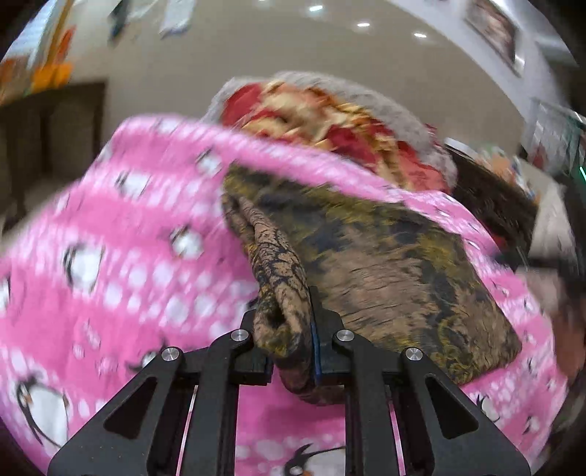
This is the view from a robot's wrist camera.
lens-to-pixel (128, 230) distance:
192 mm
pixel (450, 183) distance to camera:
1028 mm
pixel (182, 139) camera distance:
300 mm
